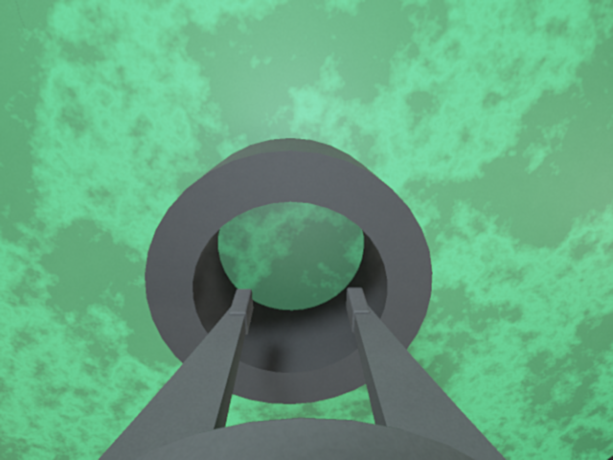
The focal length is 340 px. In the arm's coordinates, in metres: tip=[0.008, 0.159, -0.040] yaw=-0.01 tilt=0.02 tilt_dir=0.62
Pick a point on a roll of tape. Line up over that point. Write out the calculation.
Roll of tape: pixel (278, 336)
Spot straight below the gripper: (298, 252)
Offset right in the image: about -0.010 m
Offset up in the image: about -0.035 m
Image right, in the arm's axes = (cos(yaw), sin(yaw)) = (cos(-0.01), sin(-0.01)) = (1.000, -0.010)
Image up, in the arm's axes = (-sin(yaw), cos(yaw)) = (0.010, 1.000)
Move = offset right * image right + offset up * image up = -0.010 * (1.000, -0.010) + (-0.035) * (0.010, 1.000) = (-0.010, -0.035) m
New position = tip + move = (0.008, 0.159) + (-0.010, -0.035) = (-0.002, 0.124) m
Length of the move = sqrt((-0.010)^2 + (-0.035)^2) = 0.036 m
Lined up before moving (within 0.02 m)? 0.036 >= 0.02, so no
